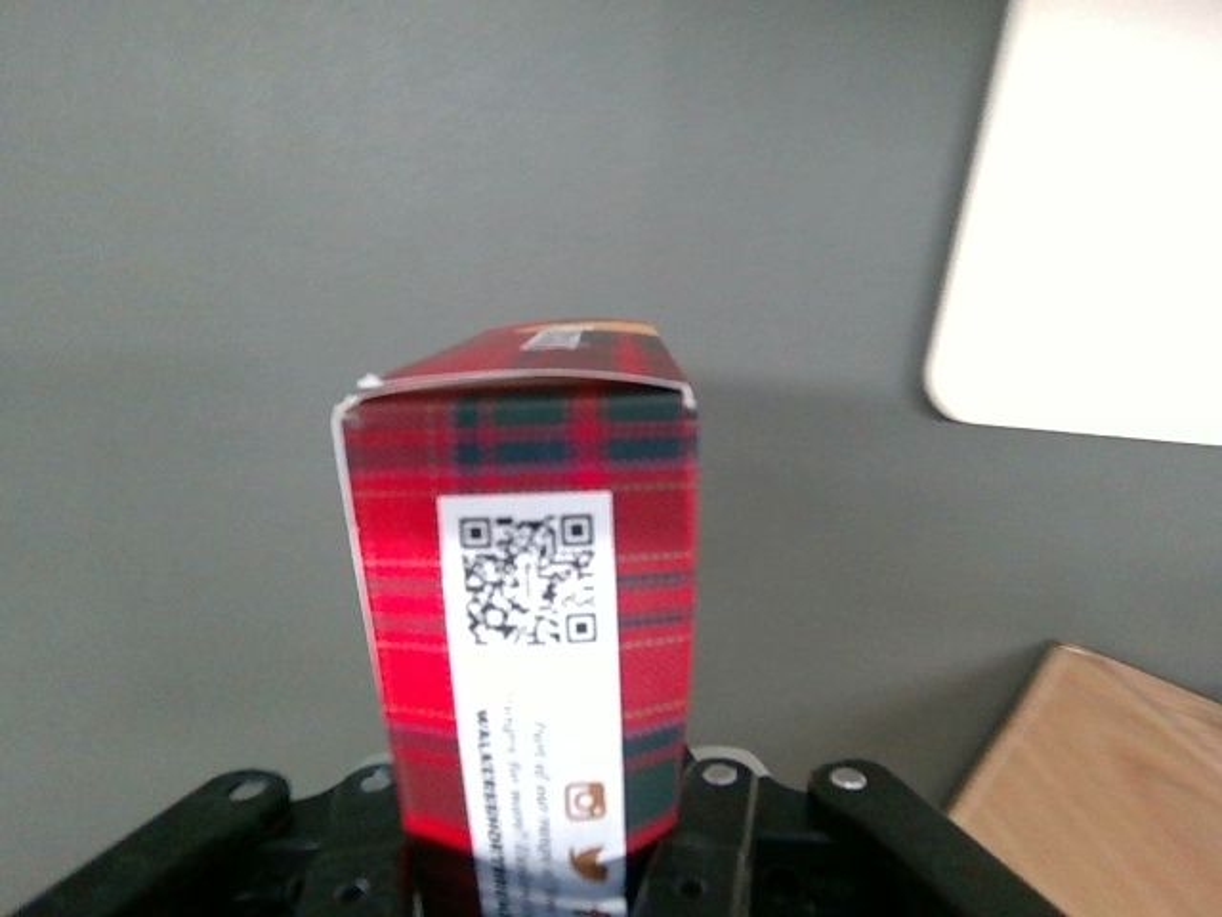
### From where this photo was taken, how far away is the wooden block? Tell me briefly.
Somewhere near 44.4 centimeters.

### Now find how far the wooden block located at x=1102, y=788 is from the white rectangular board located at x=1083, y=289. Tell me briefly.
Roughly 30.1 centimeters.

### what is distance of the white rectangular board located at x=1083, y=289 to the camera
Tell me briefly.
Maybe 44.6 centimeters.

